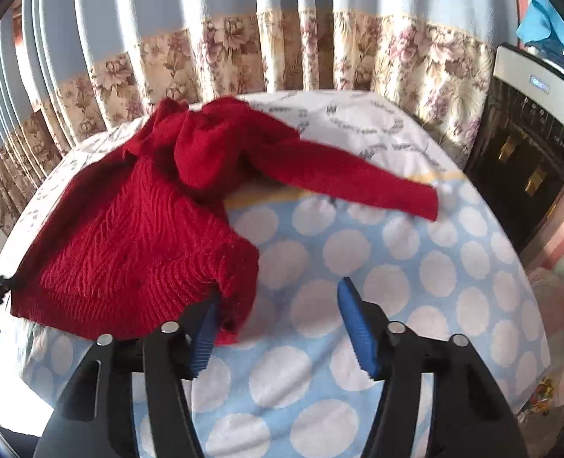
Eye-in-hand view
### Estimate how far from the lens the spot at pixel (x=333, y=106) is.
Around 437 millimetres

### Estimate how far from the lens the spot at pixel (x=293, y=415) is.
Around 124 millimetres

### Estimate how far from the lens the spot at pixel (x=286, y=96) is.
Around 494 millimetres

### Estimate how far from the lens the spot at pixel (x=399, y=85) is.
Around 491 millimetres

